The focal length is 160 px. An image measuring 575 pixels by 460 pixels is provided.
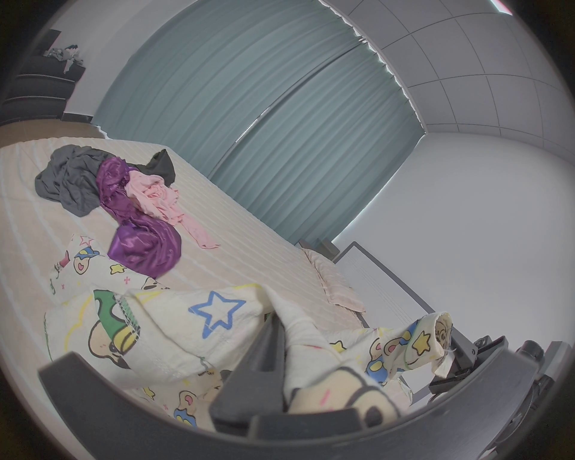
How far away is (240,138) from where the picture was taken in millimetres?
1269

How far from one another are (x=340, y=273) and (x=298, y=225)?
2.277 feet

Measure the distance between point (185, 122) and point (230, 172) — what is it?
664 mm

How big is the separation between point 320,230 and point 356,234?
1.416 feet

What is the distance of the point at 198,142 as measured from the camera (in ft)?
3.95

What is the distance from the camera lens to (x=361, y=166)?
1625mm

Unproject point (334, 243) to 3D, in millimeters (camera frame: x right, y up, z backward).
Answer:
(606, -169, -1895)

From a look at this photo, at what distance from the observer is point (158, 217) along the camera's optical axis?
35.6 centimetres

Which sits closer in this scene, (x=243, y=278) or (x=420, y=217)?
(x=243, y=278)

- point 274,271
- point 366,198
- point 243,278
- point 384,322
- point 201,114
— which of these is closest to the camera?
point 243,278

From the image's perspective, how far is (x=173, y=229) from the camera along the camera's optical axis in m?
0.37

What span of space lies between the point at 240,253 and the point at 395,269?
1.22m

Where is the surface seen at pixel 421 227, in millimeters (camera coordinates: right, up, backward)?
(1195, 21, -1107)

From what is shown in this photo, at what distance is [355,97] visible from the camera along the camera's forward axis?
127.7 cm

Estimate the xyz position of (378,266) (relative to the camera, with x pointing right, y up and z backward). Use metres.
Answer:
(0.825, -0.325, -1.240)

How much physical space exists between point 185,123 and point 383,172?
2254mm

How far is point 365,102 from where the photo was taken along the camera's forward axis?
4.305ft

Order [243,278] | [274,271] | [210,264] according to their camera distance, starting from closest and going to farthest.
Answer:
1. [210,264]
2. [243,278]
3. [274,271]

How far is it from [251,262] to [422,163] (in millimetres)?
2219

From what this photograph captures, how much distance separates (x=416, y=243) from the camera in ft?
3.52

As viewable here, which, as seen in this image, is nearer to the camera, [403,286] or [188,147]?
[403,286]

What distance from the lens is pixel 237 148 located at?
1.31m

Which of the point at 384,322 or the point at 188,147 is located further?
the point at 188,147
